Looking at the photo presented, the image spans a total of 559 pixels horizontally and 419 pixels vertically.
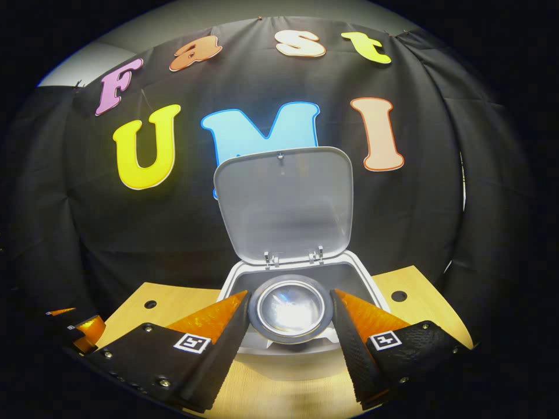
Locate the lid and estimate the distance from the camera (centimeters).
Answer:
[283, 201], 26.9 centimeters

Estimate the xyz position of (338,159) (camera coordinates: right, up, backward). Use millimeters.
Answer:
(81, 80, -241)

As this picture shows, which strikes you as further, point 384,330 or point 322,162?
point 322,162

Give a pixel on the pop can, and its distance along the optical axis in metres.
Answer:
[289, 307], 0.112 metres

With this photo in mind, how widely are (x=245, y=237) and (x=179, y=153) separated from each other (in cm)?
39.7

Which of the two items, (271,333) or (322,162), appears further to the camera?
(322,162)

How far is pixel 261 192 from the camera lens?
0.262 meters

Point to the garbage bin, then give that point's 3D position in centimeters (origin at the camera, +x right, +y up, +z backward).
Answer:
(365, 285), at (11.1, -11.3, -20.5)

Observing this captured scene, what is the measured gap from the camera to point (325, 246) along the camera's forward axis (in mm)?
298

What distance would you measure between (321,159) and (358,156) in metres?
0.332

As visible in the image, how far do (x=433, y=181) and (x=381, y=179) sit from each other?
255 millimetres

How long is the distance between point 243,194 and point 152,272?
0.640m

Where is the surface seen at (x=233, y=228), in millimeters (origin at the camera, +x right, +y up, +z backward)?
(-72, -34, -284)

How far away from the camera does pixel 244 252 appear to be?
11.85 inches

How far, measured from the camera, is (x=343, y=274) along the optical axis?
0.292 metres

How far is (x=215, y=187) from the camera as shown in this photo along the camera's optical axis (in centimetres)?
25.6

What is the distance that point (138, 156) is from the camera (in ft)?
1.538

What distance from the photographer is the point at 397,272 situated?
561mm

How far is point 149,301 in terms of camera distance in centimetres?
46.1

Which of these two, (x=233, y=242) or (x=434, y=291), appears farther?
(x=434, y=291)
